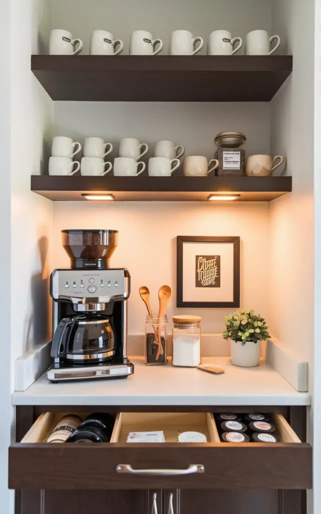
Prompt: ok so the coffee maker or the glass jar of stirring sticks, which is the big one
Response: the coffee maker

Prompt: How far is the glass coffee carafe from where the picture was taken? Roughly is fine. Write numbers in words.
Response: one hundred eighty-four centimetres

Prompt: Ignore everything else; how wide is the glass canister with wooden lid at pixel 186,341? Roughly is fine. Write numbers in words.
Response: nine centimetres

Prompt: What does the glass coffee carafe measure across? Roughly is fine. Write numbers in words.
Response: nineteen centimetres

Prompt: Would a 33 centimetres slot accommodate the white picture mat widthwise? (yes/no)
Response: yes

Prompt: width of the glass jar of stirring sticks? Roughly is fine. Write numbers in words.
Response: seven centimetres

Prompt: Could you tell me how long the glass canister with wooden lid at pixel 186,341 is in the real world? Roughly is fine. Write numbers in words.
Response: sixteen centimetres

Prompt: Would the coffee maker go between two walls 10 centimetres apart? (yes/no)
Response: no

